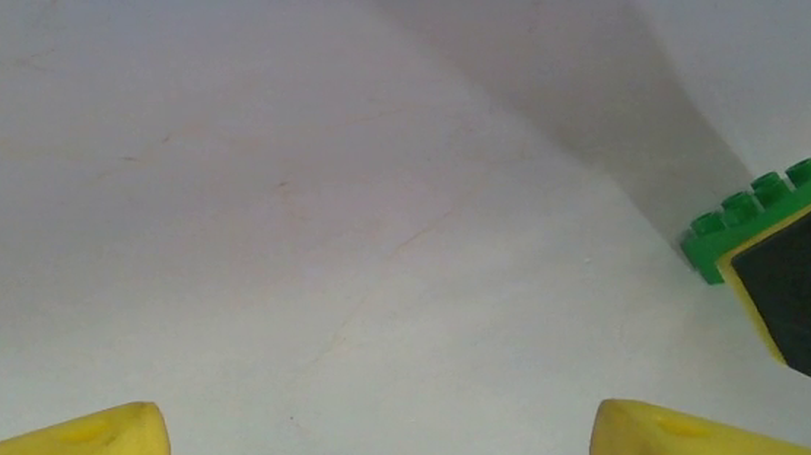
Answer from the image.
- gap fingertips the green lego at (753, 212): 168 millimeters
